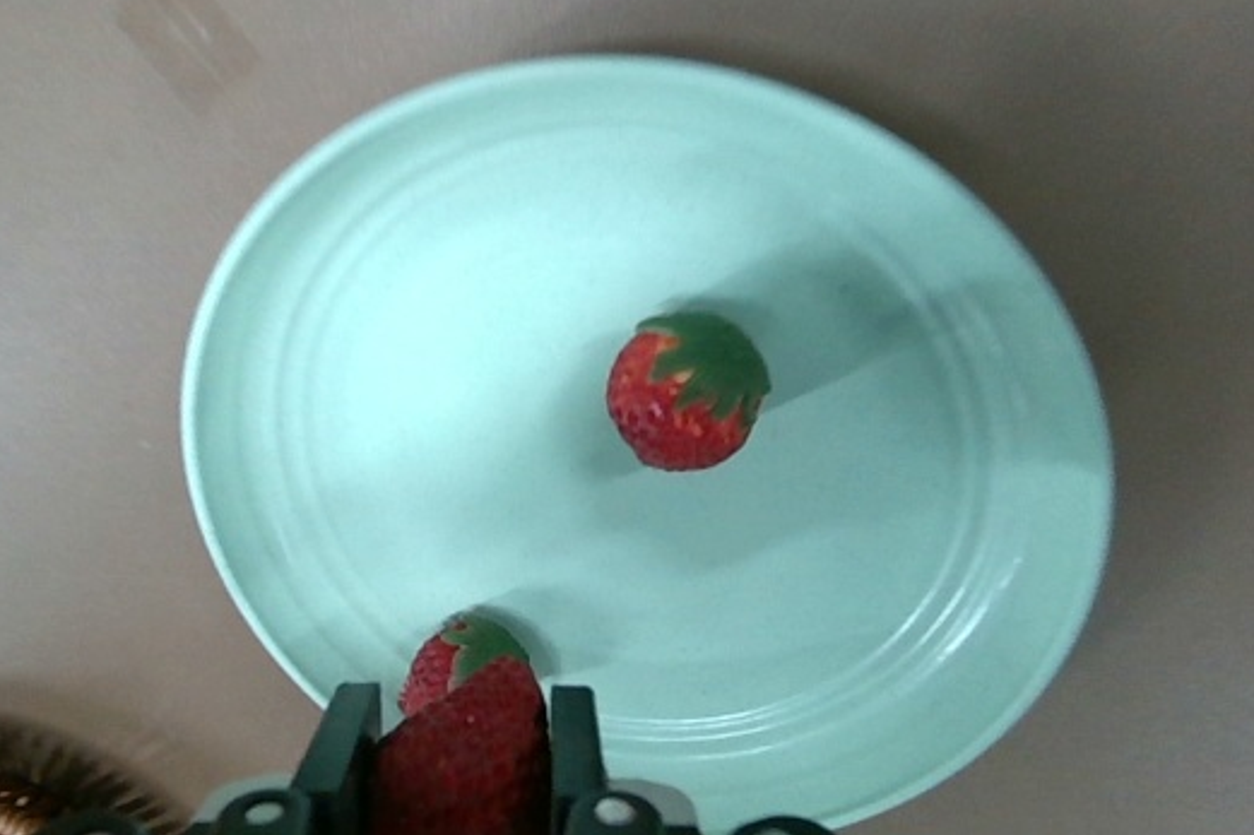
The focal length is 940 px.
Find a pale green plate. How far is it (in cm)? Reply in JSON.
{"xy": [463, 352], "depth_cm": 21.7}
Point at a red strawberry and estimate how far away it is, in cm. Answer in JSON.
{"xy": [458, 797], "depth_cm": 13.3}
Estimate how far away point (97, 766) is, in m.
0.33
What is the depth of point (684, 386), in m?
0.18
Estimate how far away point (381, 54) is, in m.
0.20
